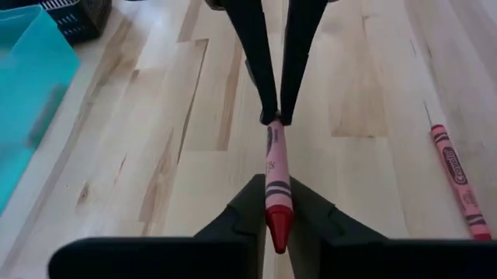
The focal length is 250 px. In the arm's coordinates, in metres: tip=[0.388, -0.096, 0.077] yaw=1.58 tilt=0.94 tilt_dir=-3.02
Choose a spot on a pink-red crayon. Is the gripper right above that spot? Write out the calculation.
Pink-red crayon: at (272, 159)
Going straight down, the gripper lands at: (274, 185)
Gap right in the image ≈ 0.000 m
Gap up in the image ≈ 0.008 m
Image right, in the arm's axes = (cos(yaw), sin(yaw)) = (cos(1.58), sin(1.58)) = (-0.009, 1.000)
Image up, in the arm's axes = (-sin(yaw), cos(yaw)) = (-1.000, -0.009)
Move = gap right × image right + gap up × image up = 0.000 × (-0.009, 1.000) + 0.008 × (-1.000, -0.009) = (-0.008, 0.000) m
Goal = tip + move = (0.388, -0.096) + (-0.008, 0.000) = (0.380, -0.096) m
Distance to move = √((-0.008)² + 0.000²) = 0.008 m
Lined up (within 0.02 m)? 0.008 < 0.02, so yes
